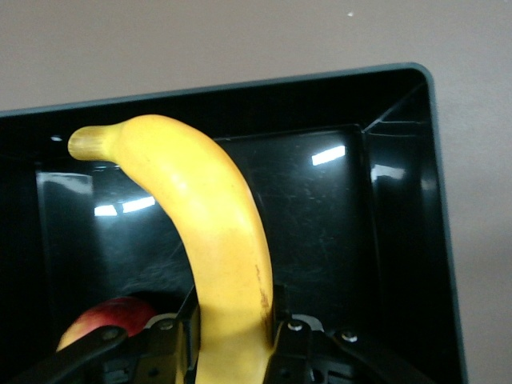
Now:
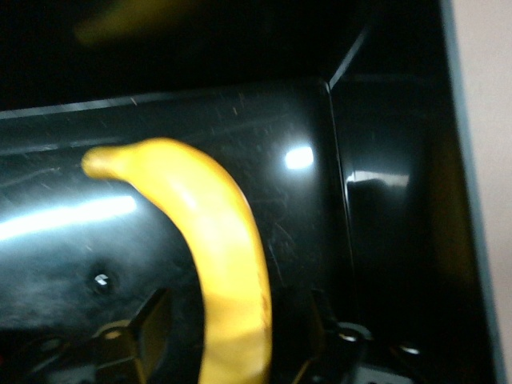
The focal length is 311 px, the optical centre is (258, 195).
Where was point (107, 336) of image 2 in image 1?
on the gripper
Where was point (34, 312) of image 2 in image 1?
[163, 280]
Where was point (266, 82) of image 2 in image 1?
[319, 126]
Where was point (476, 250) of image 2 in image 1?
[447, 244]
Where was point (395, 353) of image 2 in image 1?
on the gripper
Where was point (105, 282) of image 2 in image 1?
hidden
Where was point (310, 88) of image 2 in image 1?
[349, 130]
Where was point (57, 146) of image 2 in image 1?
hidden
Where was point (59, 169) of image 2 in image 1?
hidden
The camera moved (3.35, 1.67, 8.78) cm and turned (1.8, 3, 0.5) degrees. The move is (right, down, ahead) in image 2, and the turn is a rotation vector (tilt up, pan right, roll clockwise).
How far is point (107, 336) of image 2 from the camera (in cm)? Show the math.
In image 1: it moves with the camera, so can't triangulate
Depth: about 11.7 cm
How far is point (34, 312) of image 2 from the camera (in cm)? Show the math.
In image 1: (163, 280)
Lens distortion: small
Without the rotation = (163, 280) rotated by (-1.8, -3, -0.5) degrees = (145, 293)
Parallax in x = 145 - 34 = 111 px
Pixels from centre = 145 - 258 = -113 px
Depth = (focal length * move right - pixels from centre * move ahead) / parallax = (311 * 3.35 - (-113) * 8.78) / 111 = (1041.85 - (-992.14)) / 111 = 2033.99 / 111 = 18.3 cm
